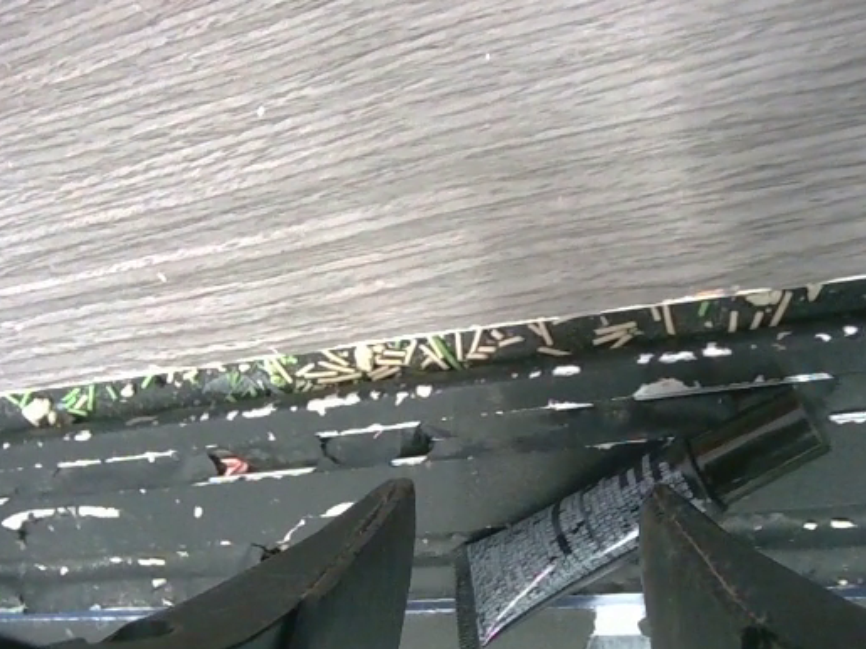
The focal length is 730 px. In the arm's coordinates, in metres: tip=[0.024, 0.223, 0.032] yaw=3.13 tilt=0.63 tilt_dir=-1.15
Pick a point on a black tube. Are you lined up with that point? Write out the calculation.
Black tube: pixel (538, 559)
Going straight down, the gripper lands at: (558, 455)
Offset right in the image: about -0.001 m
Offset up in the image: about -0.019 m
Image right, in the arm's axes = (cos(yaw), sin(yaw)) = (cos(3.13), sin(3.13)) = (-1.000, 0.012)
Image up, in the arm's axes = (-sin(yaw), cos(yaw)) = (-0.012, -1.000)
Move = offset right * image right + offset up * image up = -0.001 * (-1.000, 0.012) + (-0.019) * (-0.012, -1.000) = (0.001, 0.019) m
New position = tip + move = (0.024, 0.223) + (0.001, 0.019) = (0.025, 0.242) m
Length of the move = sqrt(0.001^2 + 0.019^2) = 0.019 m
Lined up (within 0.02 m)? 0.019 < 0.02, so yes
